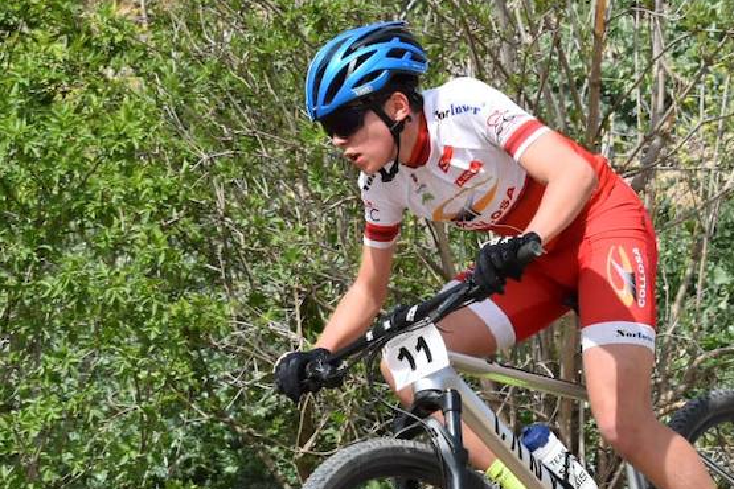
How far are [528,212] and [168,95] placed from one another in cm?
256

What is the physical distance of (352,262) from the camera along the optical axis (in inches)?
290

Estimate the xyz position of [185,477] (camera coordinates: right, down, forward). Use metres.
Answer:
(-0.79, 1.01, 7.93)

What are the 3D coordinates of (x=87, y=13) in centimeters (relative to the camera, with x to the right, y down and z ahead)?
(-122, -100, 813)

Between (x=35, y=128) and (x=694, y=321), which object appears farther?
(x=694, y=321)

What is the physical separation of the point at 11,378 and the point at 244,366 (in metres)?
1.15

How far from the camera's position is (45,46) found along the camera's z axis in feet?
24.2

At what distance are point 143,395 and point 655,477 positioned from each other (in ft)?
7.70

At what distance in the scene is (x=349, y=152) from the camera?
506 cm

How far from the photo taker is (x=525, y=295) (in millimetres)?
5409

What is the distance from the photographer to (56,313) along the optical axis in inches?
272

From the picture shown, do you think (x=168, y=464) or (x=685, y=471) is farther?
(x=168, y=464)

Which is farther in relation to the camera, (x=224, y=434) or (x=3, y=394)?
(x=224, y=434)

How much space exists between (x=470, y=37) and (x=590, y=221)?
165 centimetres

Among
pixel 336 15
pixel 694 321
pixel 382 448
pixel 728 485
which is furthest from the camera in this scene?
pixel 694 321

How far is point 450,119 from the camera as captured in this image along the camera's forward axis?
5099 millimetres

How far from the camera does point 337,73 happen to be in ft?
16.2

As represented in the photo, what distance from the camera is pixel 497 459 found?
5.17 m

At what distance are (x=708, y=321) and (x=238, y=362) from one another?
2.96m

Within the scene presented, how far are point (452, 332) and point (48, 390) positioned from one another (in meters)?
2.11

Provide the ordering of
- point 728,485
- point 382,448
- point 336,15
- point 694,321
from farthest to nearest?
point 694,321 > point 336,15 > point 728,485 > point 382,448

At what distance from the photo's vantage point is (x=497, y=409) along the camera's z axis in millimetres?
6987

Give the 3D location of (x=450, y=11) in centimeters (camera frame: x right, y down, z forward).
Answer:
(30, -85, 681)
